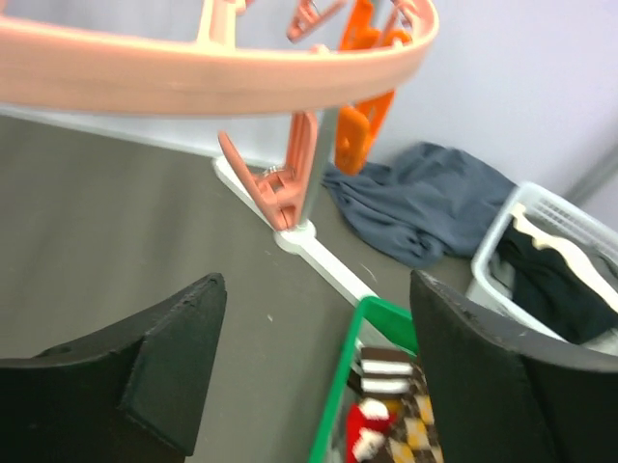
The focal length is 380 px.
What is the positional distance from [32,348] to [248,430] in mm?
241

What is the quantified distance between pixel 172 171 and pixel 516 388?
623 mm

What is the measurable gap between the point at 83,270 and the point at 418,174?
0.54m

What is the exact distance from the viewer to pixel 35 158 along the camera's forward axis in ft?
1.82

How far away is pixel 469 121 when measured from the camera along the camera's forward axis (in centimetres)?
66.7

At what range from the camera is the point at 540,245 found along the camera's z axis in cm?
64.2

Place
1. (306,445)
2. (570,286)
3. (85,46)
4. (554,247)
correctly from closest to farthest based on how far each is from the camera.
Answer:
1. (85,46)
2. (306,445)
3. (570,286)
4. (554,247)

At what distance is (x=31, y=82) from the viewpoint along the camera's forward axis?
0.250ft

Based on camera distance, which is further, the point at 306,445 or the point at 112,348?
the point at 306,445

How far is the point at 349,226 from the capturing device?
25.30 inches

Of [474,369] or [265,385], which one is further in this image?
[265,385]

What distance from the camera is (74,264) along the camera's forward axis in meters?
0.46

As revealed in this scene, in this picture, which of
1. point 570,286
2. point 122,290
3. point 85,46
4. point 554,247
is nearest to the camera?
point 85,46

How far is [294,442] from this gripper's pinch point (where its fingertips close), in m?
0.32

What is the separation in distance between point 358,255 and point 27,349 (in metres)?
0.44

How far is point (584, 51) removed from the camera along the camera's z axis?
583mm

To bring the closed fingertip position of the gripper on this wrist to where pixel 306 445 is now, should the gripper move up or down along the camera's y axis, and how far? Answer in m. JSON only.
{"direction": "down", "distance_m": 0.209}

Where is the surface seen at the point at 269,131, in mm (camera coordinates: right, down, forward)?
(-78, -178, 667)

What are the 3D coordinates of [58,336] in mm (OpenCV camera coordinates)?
(-276, 113, 403)

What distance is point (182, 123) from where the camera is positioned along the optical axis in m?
0.64

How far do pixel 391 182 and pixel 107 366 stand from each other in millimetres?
634

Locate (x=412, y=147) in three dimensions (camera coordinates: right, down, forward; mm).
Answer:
(182, -156, 692)

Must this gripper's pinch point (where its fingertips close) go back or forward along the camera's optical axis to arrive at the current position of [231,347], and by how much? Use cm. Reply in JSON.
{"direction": "forward", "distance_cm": 29.9}

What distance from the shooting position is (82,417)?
0.06 m

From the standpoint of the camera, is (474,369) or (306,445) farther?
(306,445)

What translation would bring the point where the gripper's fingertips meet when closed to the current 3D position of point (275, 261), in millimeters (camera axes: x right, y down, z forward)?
(-56, 24, 401)

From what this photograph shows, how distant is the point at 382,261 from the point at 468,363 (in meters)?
0.53
